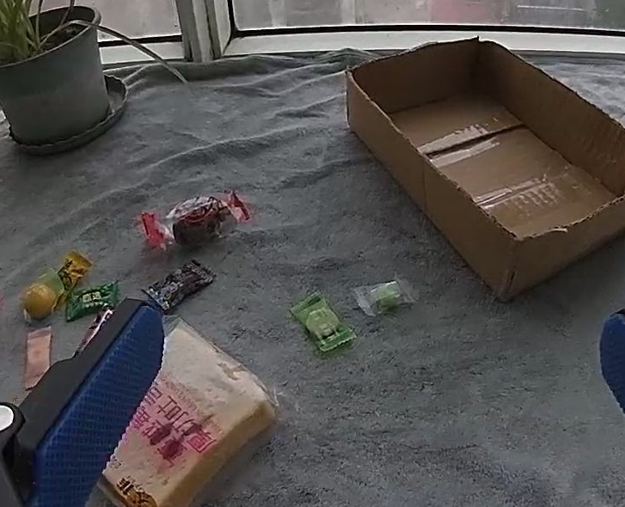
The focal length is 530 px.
### Give the 3D distance separating the spot at <9, 260> and the spot at <280, 457>. No need to be exact.
11 in.

### I need to know: is the spot at <386, 374> over 30 in from the camera? True or false?
False.

### nearer the camera? the spot at <375, 145> or the spot at <280, 457>
The spot at <280, 457>.

### Is the spot at <9, 260> more distant from the camera than 28 in? True or false?
False.

### Along the camera's viewing axis, how much farther is the spot at <530, 180> than the spot at <556, 337>? No need to be exact.
4 in.

### Find the distance between the spot at <481, 88> and the camera. No need to be exact.
20 in.

